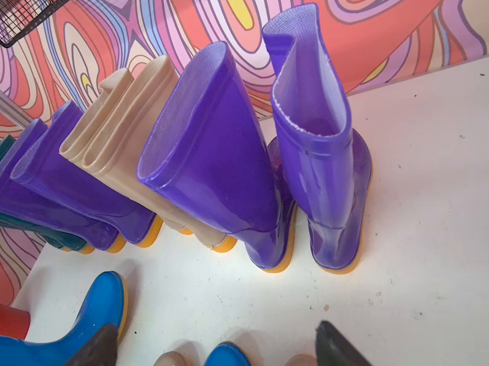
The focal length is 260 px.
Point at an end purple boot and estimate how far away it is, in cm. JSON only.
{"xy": [326, 154], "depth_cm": 14.7}
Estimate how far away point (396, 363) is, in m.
0.277
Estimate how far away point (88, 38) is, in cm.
58.5
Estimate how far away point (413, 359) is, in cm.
27.3
